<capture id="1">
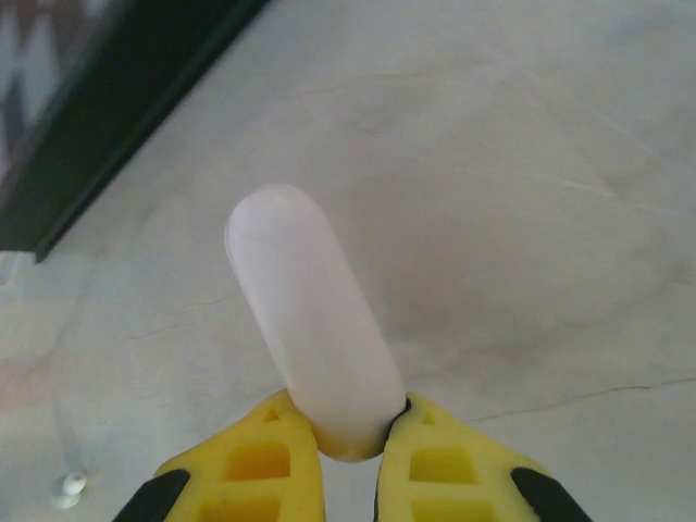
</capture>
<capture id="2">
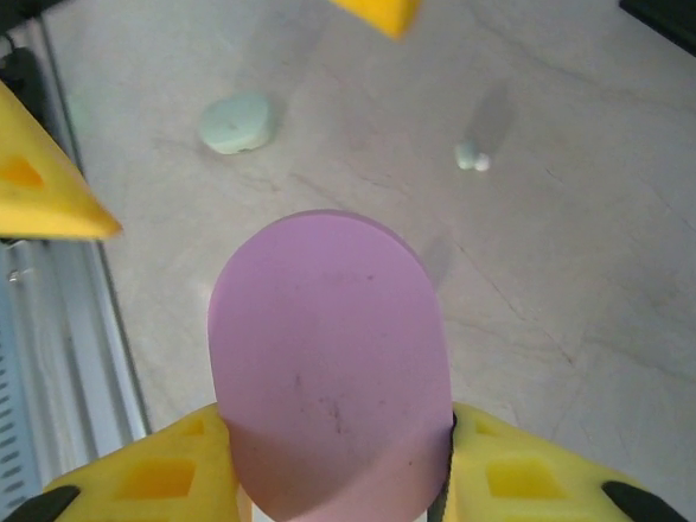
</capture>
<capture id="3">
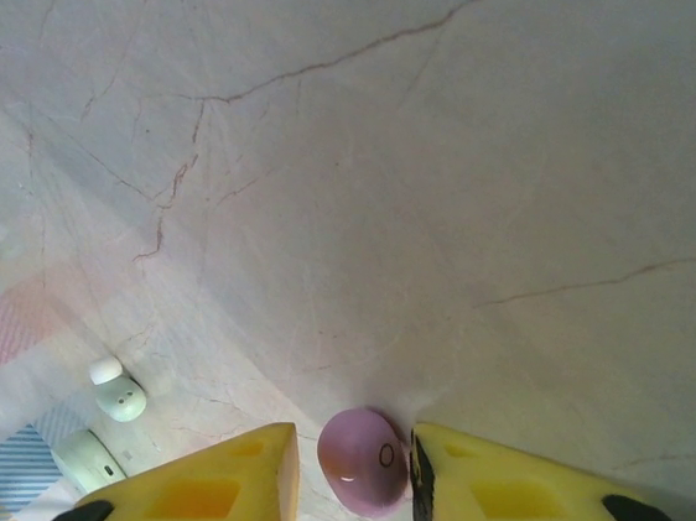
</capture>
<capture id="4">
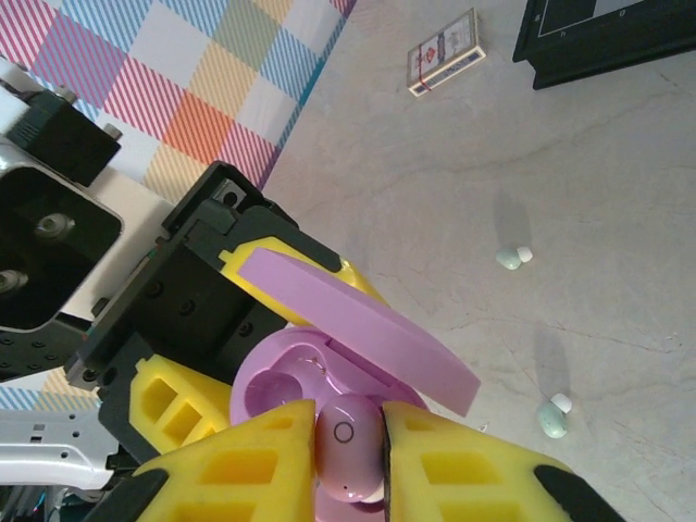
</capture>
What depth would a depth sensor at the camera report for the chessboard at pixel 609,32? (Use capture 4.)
About 30.5 cm

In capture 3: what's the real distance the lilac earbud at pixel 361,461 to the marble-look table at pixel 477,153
About 6.0 cm

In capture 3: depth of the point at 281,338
About 10.5 cm

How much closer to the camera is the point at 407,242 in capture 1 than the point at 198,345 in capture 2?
21.3 cm

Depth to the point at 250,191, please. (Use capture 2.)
About 36.4 cm

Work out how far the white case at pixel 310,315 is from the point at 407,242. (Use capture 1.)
About 5.8 cm

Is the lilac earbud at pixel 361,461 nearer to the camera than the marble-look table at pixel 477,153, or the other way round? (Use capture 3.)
The marble-look table

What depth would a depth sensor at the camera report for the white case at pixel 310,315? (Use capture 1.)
About 7.6 cm

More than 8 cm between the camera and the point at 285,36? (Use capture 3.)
No

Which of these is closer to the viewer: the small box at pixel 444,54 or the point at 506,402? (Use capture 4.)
The point at 506,402

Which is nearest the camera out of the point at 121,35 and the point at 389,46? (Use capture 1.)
The point at 389,46

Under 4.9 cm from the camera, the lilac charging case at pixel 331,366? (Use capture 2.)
No

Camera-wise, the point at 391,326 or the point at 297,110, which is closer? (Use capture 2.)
The point at 391,326

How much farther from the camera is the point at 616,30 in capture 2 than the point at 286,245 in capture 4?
21.0 cm

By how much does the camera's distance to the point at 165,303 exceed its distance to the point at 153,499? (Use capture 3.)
About 7.0 cm

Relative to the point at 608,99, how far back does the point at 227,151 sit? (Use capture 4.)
About 38.9 cm

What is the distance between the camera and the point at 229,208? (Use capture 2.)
About 36.4 cm

